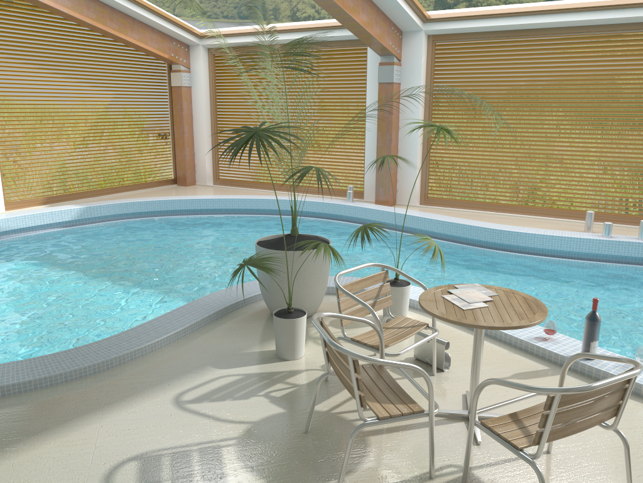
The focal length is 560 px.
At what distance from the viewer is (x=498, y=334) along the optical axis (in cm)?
441

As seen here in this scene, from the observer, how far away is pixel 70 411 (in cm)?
335

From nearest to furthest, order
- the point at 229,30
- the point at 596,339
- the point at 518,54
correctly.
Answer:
the point at 596,339
the point at 518,54
the point at 229,30

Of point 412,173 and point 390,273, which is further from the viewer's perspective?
point 412,173

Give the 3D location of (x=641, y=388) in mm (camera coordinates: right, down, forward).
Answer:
(2045, 941, 3559)

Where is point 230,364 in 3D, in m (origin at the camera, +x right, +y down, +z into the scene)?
(-0.65, 0.88, 3.97)

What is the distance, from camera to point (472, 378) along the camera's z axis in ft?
10.6

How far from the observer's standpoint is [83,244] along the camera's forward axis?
8421 millimetres

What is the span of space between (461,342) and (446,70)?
6.86 meters

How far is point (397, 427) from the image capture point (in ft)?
10.5

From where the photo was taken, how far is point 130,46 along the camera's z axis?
1115 centimetres

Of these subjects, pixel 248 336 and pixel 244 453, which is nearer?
pixel 244 453

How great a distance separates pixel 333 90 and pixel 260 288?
7.21 meters

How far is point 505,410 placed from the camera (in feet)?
11.1

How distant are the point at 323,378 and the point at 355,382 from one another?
0.57m

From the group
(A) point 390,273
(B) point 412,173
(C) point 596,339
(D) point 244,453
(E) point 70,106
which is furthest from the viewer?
(E) point 70,106

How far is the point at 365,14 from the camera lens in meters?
8.46

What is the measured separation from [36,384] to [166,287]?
2.87m

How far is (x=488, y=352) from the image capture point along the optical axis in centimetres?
419

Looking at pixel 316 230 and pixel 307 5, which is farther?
pixel 307 5

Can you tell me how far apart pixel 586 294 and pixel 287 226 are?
200 inches

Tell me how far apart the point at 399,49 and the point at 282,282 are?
21.4ft

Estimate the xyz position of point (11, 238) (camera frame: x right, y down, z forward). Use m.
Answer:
(-4.87, -0.04, 8.75)
